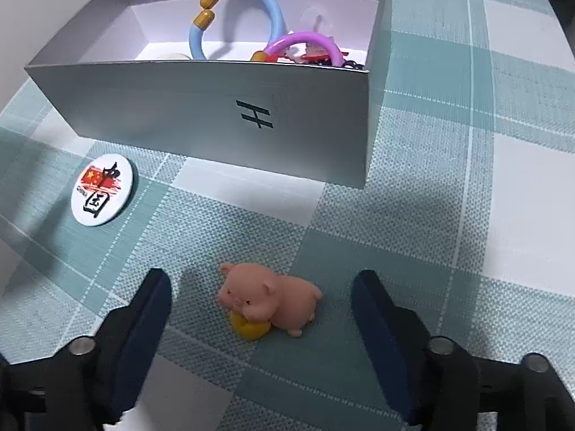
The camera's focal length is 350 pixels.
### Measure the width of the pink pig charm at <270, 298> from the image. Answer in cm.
1.8 centimetres

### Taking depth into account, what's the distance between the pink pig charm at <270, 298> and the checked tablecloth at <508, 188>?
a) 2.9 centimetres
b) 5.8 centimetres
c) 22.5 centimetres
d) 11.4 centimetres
d

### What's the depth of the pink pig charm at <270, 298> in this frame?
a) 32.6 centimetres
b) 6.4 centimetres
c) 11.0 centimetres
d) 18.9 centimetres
c

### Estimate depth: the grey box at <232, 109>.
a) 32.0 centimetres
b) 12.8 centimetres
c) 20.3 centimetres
b

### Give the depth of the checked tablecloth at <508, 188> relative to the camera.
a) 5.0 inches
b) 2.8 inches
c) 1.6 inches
a

